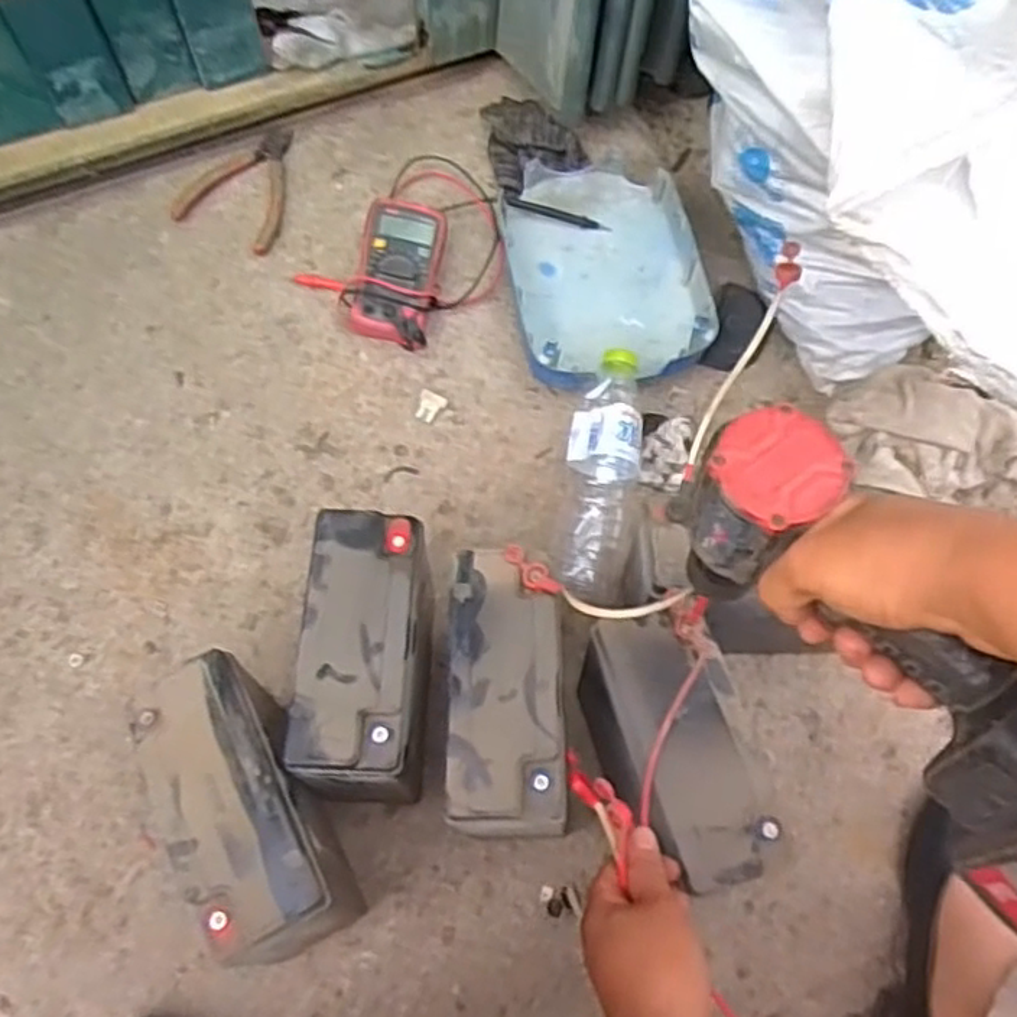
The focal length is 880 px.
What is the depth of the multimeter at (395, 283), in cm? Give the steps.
Edges: (410, 201), (381, 340)
Actual size parallel to the image plane ~ 13.7 cm
Size in pixels = sqrt((410 - 381)**2 + (340 - 201)**2) = 142 px
Depth = focal length * actual size / size in pixels = 880 * 13.7 / 142 = 84.9 cm
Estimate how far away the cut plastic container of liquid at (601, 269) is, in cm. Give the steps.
Edges: (588, 166), (588, 385)
Actual size parallel to the image plane ~ 21.4 cm
Size in pixels = 385 - 166 = 219 px
Depth = focal length * actual size / size in pixels = 880 * 21.4 / 219 = 86.0 cm
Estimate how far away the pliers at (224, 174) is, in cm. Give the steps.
Edges: (265, 133), (264, 255)
Actual size parallel to the image plane ~ 12.5 cm
Size in pixels = sqrt((265 - 264)**2 + (255 - 133)**2) = 122 px
Depth = focal length * actual size / size in pixels = 880 * 12.5 / 122 = 90.2 cm
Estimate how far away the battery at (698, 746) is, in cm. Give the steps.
Edges: (608, 622), (719, 892)
Actual size parallel to the image plane ~ 20.6 cm
Size in pixels = sqrt((719 - 608)**2 + (892 - 622)**2) = 292 px
Depth = focal length * actual size / size in pixels = 880 * 20.6 / 292 = 62.1 cm
